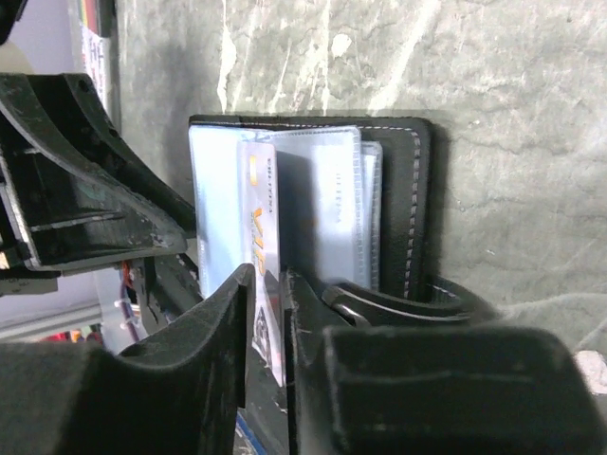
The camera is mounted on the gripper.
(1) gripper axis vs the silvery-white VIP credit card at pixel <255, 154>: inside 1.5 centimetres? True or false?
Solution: False.
